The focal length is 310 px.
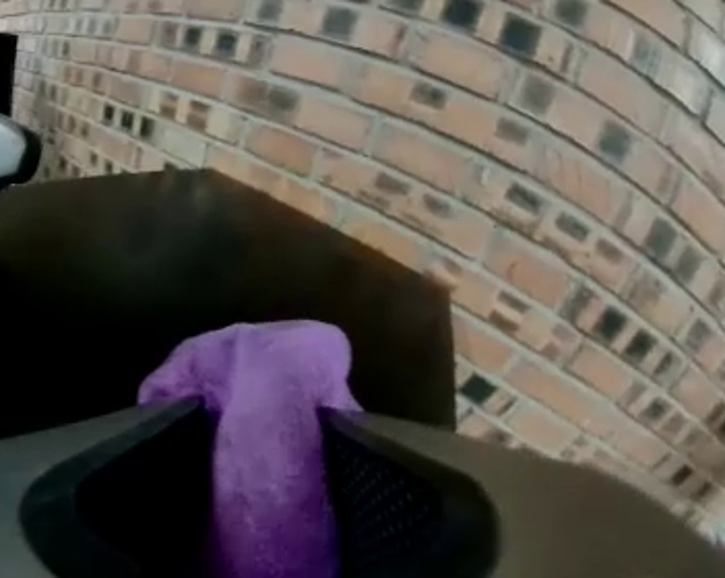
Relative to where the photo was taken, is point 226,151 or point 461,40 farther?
point 226,151

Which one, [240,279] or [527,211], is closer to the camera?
[240,279]

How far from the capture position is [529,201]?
36.9 centimetres

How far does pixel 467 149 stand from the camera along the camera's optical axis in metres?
0.361

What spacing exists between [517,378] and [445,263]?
204 mm

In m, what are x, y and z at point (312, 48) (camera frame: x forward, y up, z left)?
(0.340, 0.315, 0.045)

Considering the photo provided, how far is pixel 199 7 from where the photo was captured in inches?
12.84

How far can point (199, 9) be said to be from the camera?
328 mm

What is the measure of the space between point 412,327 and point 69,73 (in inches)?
35.31

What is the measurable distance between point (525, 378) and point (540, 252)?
0.182 m

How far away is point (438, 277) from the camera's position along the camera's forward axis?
1.411ft

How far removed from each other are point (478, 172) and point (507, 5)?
20.3 cm

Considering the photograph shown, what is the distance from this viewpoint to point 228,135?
0.409 metres

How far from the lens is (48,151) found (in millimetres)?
508

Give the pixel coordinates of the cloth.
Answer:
[265,465]

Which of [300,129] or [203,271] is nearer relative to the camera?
[203,271]

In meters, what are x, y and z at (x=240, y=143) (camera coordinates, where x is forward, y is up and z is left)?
(0.410, 0.221, 0.174)

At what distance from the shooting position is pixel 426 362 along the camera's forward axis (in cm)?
26.3
